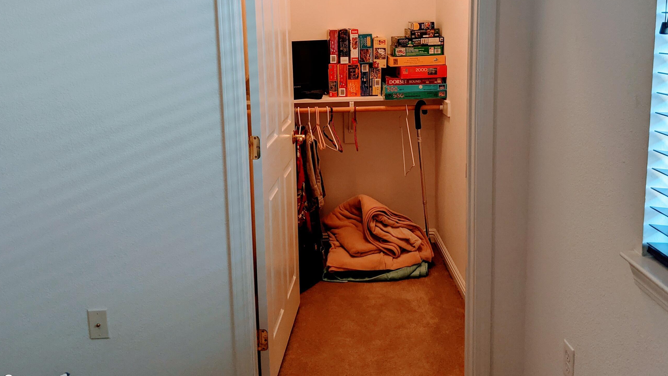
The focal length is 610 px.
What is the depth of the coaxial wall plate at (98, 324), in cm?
221.0
